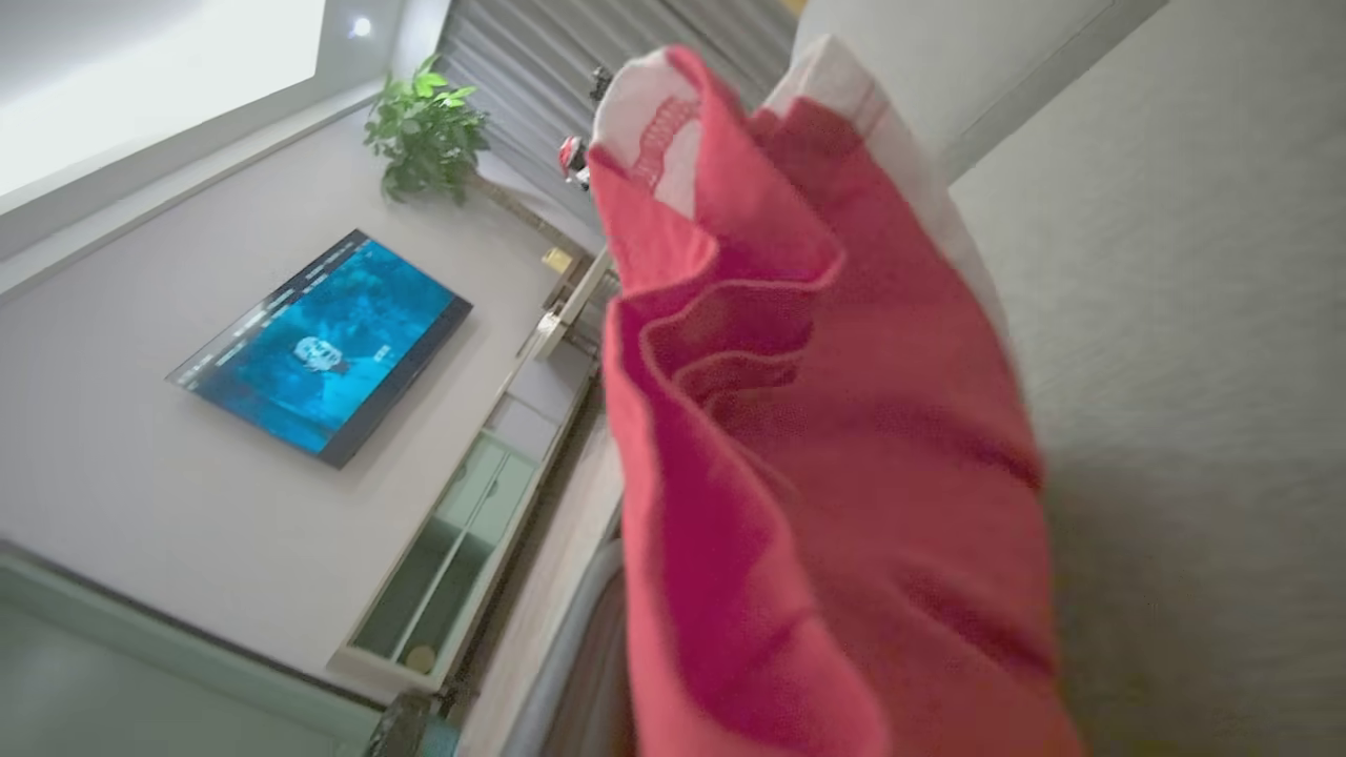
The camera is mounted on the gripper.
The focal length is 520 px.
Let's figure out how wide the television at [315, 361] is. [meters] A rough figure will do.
about 0.73 m
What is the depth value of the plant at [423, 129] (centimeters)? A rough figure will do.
about 291 cm
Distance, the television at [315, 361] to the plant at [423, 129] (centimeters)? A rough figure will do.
about 152 cm
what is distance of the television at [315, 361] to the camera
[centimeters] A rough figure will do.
about 232 cm
